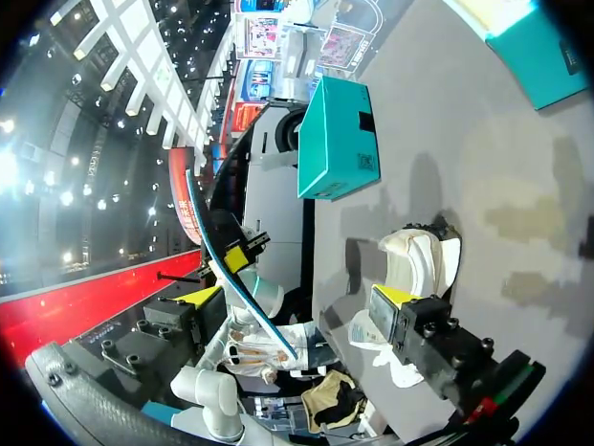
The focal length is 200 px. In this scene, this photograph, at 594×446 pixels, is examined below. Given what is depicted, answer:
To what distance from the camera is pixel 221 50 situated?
17.570 feet

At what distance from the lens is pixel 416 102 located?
0.971 ft

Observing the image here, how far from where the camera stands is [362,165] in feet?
1.48

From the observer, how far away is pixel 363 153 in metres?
0.45

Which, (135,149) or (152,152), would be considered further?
(152,152)

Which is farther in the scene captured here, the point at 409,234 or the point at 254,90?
the point at 254,90

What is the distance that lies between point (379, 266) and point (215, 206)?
254.7 centimetres

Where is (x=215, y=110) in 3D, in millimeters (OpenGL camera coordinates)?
(-2874, 3930, -5947)

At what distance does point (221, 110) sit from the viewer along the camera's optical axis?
6000mm

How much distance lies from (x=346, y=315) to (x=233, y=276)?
52.4 cm

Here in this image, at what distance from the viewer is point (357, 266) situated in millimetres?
579

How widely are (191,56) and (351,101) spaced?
8.13 m

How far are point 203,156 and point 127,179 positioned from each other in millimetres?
2645

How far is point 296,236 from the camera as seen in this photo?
277.0cm

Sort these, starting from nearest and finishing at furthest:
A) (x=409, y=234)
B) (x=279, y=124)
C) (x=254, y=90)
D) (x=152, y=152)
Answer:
1. (x=409, y=234)
2. (x=279, y=124)
3. (x=152, y=152)
4. (x=254, y=90)

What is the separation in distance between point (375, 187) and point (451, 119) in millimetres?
279

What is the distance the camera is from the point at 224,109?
6.02 meters

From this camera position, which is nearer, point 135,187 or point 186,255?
point 135,187

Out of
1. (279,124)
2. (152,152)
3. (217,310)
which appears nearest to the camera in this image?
(217,310)

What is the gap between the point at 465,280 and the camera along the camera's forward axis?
8.27 inches

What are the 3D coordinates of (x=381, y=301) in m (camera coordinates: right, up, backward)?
(0.044, -0.041, -0.095)

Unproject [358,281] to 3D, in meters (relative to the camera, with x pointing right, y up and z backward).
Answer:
(0.180, -0.174, -0.563)

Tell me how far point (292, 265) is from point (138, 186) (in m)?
5.23
